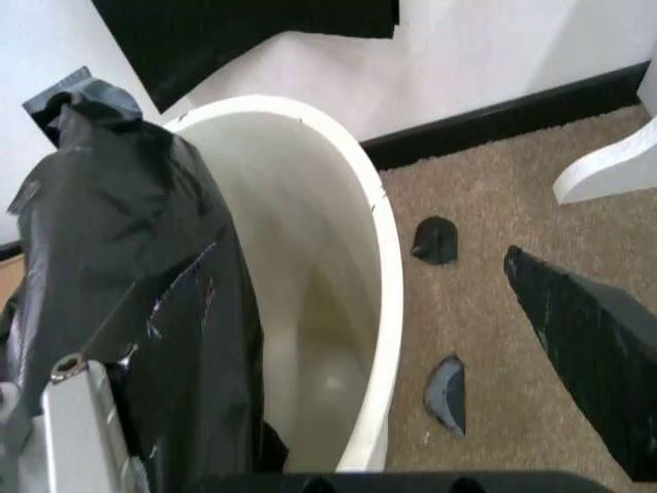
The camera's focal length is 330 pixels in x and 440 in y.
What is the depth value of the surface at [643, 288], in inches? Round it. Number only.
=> 15
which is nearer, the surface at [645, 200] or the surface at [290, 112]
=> surface at [290, 112]
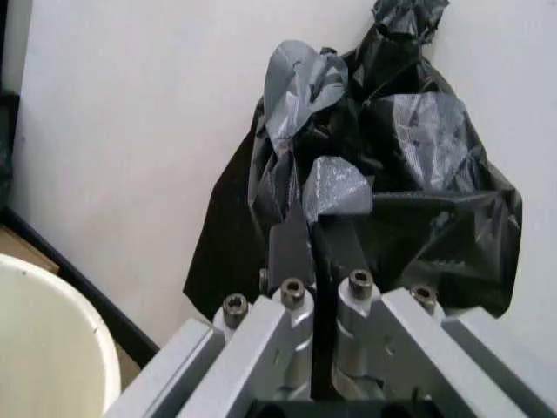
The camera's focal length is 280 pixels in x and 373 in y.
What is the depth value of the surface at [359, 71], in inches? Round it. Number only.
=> 14
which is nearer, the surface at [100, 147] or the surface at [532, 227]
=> surface at [532, 227]
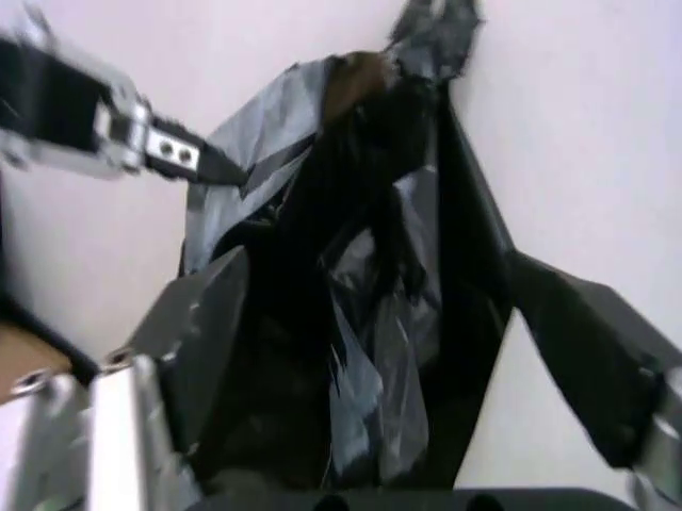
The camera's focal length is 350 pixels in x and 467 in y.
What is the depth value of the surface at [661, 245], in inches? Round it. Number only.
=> 13
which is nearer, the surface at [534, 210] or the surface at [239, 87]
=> surface at [534, 210]
